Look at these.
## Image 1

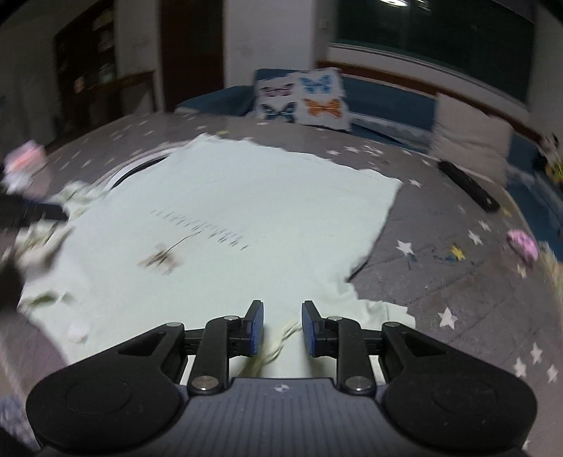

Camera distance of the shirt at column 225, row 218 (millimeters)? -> 285
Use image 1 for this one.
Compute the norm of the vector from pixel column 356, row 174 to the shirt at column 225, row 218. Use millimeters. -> 208
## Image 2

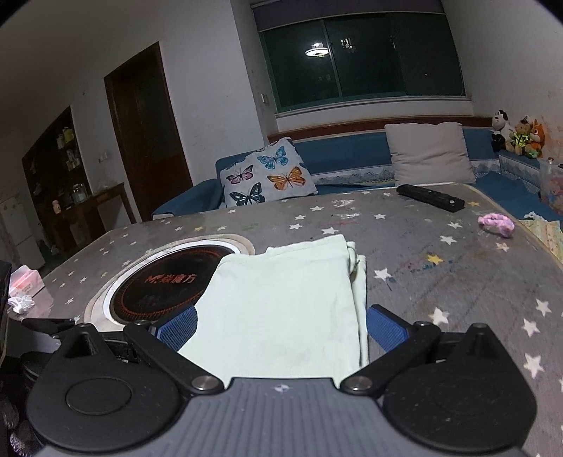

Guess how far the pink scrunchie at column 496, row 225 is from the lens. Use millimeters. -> 283
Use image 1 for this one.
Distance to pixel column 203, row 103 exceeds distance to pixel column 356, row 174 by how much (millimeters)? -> 1030
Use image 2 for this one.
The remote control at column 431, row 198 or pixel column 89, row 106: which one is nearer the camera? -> remote control at column 431, row 198
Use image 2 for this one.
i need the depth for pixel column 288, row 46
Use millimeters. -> 2186
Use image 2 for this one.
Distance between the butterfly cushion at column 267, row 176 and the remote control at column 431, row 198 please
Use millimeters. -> 1370
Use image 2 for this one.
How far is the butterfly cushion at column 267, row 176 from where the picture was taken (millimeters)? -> 1702
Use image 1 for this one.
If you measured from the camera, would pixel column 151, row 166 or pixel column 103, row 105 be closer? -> pixel column 151, row 166
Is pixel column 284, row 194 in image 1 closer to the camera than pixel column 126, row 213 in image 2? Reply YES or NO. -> YES
